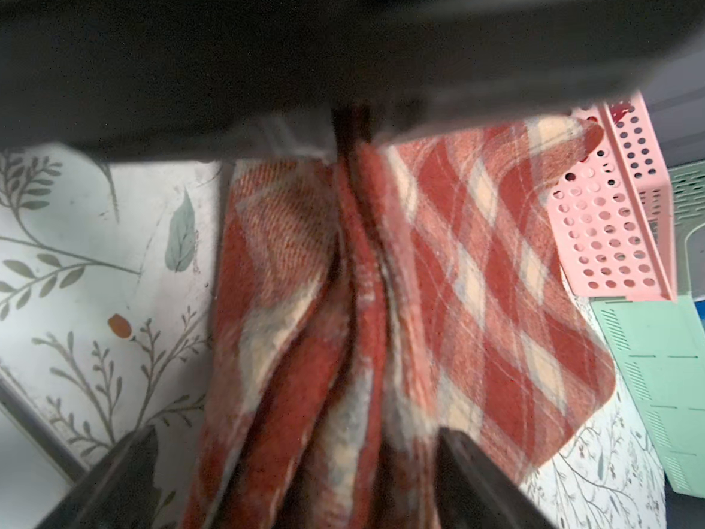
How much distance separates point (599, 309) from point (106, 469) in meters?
0.58

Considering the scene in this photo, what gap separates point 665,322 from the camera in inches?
20.26

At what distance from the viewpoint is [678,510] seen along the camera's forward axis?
0.62m

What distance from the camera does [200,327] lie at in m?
0.15

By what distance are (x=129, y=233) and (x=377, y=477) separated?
0.11 m

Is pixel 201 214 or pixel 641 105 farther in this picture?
pixel 641 105

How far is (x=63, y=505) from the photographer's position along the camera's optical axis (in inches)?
2.66

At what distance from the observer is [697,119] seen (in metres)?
0.65

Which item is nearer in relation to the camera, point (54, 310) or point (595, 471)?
point (54, 310)

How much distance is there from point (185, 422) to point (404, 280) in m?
0.10

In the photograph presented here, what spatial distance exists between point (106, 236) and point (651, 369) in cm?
63.5

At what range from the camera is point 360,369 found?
0.335 ft

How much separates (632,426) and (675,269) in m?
0.20

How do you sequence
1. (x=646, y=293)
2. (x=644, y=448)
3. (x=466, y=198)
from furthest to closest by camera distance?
(x=644, y=448) > (x=646, y=293) > (x=466, y=198)

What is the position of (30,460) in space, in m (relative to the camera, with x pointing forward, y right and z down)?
(0.109, -0.092, 0.052)

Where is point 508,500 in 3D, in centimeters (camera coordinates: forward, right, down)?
(7.7, 2.6, 3.7)

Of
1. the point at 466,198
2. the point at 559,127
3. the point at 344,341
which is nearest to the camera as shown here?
the point at 344,341

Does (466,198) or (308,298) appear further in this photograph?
(466,198)

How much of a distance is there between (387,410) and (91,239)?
0.345ft

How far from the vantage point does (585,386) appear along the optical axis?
1.280ft

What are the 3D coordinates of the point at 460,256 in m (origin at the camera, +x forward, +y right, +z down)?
(0.295, 0.074, -0.007)

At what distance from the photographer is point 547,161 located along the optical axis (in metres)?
0.39

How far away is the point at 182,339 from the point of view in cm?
14.5
